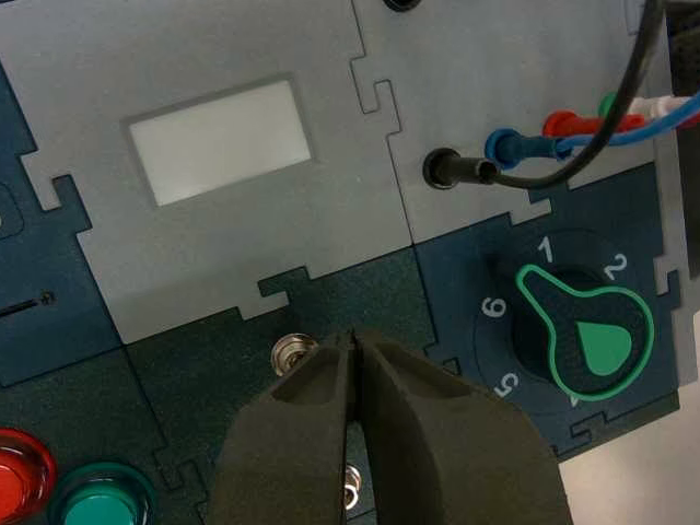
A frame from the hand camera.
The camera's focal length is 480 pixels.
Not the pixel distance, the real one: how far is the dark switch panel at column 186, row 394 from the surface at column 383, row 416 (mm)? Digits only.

81

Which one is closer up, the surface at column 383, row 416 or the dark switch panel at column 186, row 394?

surface at column 383, row 416

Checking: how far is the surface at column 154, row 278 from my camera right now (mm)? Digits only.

142

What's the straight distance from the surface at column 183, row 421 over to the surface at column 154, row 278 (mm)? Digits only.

49

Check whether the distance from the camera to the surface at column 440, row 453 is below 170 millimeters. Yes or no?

yes

